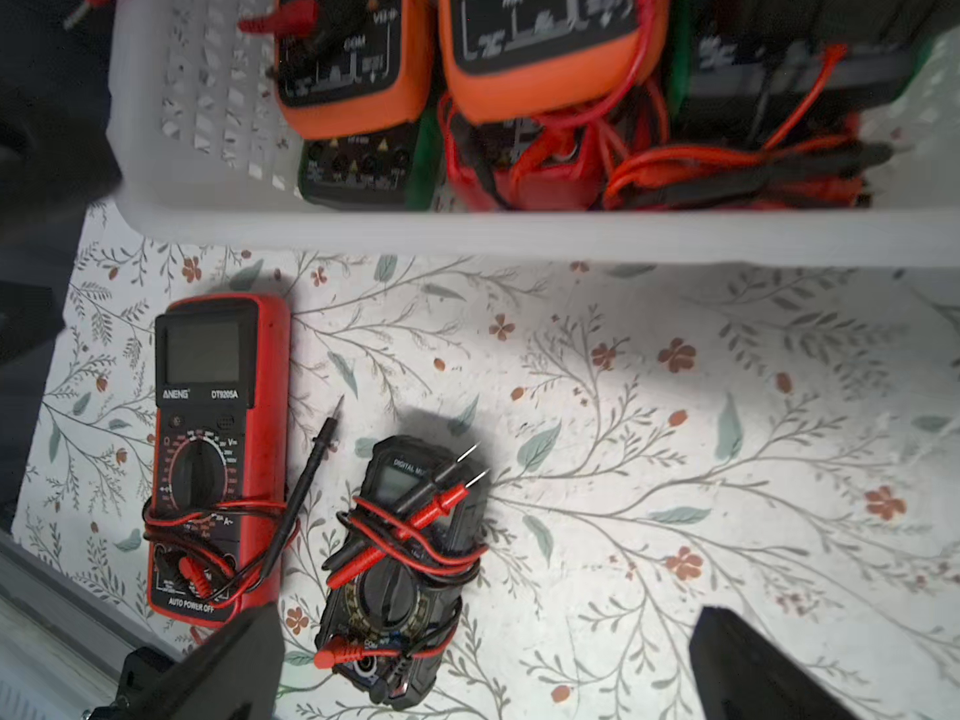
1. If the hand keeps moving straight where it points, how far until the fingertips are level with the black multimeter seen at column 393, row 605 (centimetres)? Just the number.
9.4
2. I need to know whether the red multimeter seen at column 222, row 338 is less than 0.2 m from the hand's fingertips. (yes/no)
no
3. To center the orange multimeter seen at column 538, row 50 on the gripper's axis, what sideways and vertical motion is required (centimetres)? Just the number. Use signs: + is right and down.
[1.5, -11.5]
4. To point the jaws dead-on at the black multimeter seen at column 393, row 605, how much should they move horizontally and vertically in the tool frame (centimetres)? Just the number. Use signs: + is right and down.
[-5.2, 11.3]
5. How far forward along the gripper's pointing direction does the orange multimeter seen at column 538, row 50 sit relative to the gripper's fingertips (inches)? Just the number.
4.9
